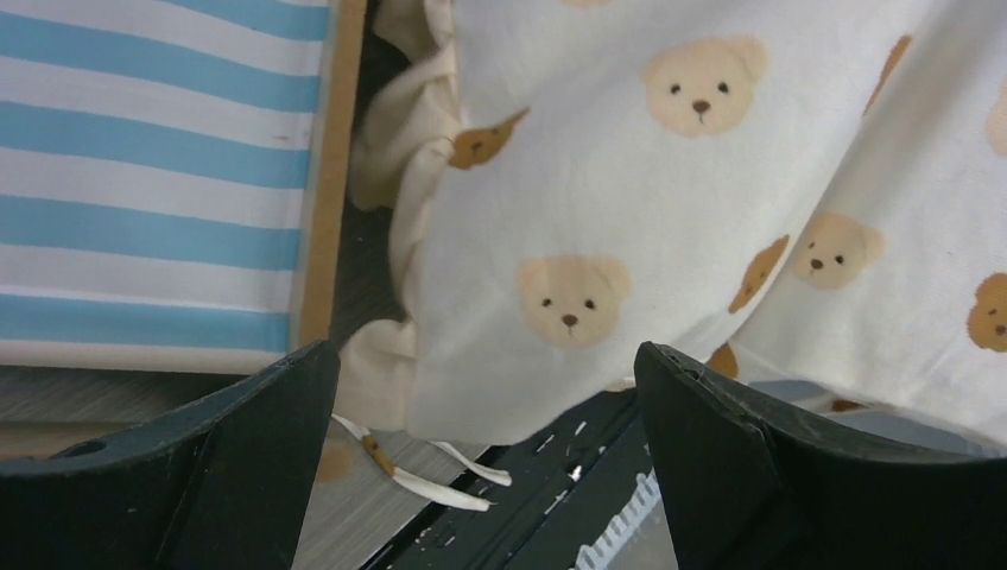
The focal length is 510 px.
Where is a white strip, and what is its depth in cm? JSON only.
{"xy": [71, 178], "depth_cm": 20.9}
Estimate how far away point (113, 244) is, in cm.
21.1
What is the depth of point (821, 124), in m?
0.17
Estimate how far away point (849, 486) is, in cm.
6.1
